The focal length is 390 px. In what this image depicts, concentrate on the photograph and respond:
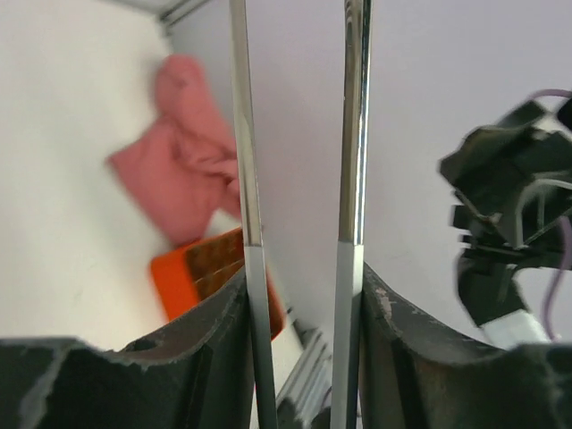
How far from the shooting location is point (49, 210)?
0.42m

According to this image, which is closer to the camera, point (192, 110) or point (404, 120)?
point (192, 110)

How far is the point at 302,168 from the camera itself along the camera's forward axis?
30.91 inches

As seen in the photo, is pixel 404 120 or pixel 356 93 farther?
pixel 404 120

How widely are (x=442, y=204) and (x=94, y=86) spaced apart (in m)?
0.59

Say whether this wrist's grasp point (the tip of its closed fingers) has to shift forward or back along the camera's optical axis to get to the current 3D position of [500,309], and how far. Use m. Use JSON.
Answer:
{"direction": "forward", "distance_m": 0.234}

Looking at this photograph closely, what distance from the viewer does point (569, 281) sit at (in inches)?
25.47

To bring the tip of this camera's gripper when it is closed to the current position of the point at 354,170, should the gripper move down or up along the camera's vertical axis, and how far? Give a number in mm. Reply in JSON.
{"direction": "up", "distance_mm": 31}

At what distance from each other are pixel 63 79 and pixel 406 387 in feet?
1.81

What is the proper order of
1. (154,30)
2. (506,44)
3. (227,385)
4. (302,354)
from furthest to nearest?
1. (302,354)
2. (154,30)
3. (506,44)
4. (227,385)

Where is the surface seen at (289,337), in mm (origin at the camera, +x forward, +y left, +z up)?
(747, -7, -238)

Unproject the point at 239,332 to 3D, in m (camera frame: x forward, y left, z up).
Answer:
(0.095, 0.011, -0.029)

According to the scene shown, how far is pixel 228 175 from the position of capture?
0.63 m

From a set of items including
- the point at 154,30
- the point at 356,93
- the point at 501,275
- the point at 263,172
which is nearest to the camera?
the point at 356,93

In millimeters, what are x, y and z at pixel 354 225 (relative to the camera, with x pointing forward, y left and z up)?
(101, -18, -3)

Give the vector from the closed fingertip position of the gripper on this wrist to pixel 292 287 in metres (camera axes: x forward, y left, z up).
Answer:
(0.722, -0.008, -0.145)

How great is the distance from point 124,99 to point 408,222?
0.53m

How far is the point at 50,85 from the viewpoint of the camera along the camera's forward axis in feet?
1.54

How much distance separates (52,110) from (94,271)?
19.3cm

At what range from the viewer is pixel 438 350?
0.208ft

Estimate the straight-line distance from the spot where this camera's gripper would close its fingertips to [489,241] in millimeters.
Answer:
300

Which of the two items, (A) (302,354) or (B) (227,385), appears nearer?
(B) (227,385)

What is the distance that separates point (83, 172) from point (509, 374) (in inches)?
20.14

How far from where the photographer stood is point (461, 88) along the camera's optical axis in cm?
63.7

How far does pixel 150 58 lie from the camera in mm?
641

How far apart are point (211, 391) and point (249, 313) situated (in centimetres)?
4.1

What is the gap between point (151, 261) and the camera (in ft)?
1.69
